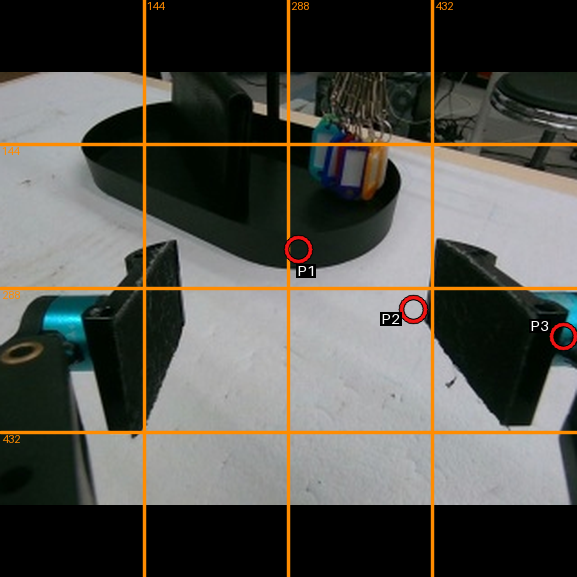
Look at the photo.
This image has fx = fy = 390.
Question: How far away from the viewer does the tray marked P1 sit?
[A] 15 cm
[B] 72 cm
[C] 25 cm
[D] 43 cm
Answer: [C] 25 cm

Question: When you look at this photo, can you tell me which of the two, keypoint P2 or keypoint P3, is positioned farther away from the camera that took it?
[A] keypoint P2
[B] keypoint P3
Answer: [A] keypoint P2

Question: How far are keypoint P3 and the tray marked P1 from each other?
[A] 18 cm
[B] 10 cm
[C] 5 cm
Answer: [A] 18 cm

